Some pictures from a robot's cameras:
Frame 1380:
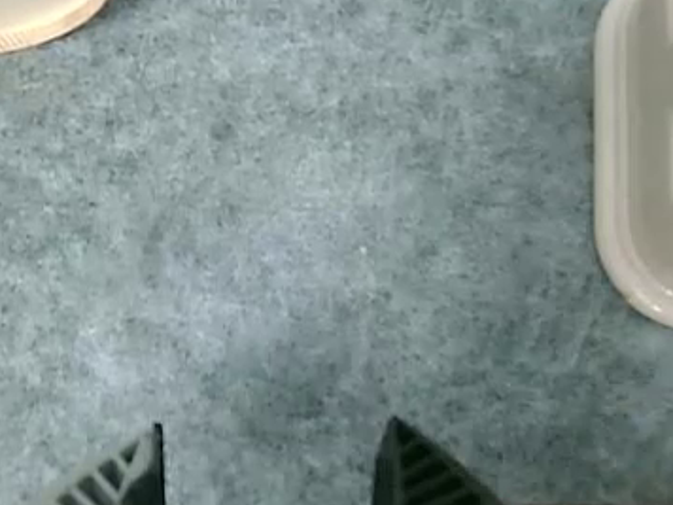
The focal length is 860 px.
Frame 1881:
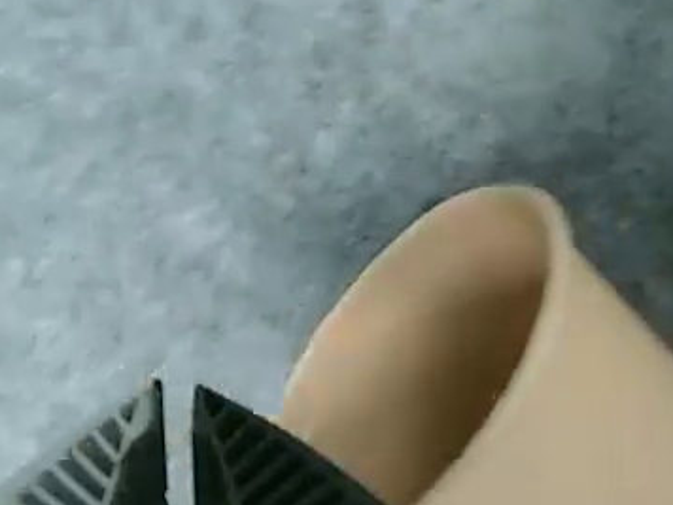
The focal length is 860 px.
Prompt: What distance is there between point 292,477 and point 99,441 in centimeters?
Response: around 2.6 centimeters

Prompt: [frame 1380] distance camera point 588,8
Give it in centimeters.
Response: around 17.4 centimeters

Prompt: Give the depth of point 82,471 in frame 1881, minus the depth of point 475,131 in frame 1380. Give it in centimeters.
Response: -6.6 centimeters

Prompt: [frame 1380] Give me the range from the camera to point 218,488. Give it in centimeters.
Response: around 15.8 centimeters

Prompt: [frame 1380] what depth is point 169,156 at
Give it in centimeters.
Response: around 16.7 centimeters

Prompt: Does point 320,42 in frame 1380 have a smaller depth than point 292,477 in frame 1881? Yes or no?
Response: no

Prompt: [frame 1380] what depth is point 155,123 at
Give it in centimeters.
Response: around 16.8 centimeters

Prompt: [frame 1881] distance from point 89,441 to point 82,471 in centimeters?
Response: around 0.6 centimeters

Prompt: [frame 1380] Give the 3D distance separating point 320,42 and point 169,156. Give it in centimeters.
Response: around 3.7 centimeters

